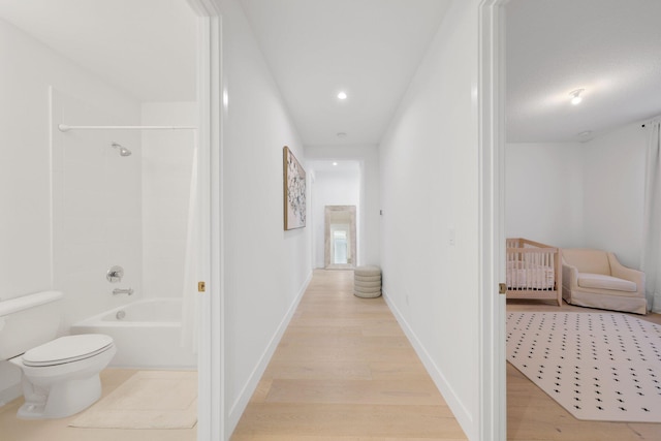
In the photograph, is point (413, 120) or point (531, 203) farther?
point (531, 203)

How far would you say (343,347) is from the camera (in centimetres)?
239

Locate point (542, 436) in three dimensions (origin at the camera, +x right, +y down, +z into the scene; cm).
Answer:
(112, 114, 140)

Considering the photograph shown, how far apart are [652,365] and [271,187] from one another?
3.40 meters

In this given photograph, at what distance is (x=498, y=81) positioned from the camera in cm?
125

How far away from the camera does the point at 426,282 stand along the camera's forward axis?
2111 millimetres

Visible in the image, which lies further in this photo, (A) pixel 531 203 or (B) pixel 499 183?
(A) pixel 531 203

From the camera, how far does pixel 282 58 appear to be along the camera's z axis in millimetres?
2148

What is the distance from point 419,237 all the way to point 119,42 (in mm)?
2721

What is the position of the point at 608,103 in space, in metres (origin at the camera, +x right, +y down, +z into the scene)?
(3.32, -1.39, 3.15)

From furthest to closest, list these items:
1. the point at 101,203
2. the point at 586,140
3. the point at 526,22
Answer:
the point at 586,140, the point at 101,203, the point at 526,22

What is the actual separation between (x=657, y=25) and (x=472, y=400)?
2.82 m

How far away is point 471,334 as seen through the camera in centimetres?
135

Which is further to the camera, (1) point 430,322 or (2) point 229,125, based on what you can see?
(1) point 430,322

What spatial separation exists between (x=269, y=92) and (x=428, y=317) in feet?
7.43

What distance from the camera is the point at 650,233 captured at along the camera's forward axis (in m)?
3.53

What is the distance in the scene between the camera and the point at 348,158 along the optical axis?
4660mm

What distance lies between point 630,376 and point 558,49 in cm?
257

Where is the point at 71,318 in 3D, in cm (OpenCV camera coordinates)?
(-209, 79, 214)

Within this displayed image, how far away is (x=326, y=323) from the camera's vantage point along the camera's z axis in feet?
9.70

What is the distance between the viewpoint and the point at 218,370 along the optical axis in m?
1.28

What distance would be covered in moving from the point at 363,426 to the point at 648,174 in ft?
16.1

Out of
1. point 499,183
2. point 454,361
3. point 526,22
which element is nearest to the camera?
point 499,183
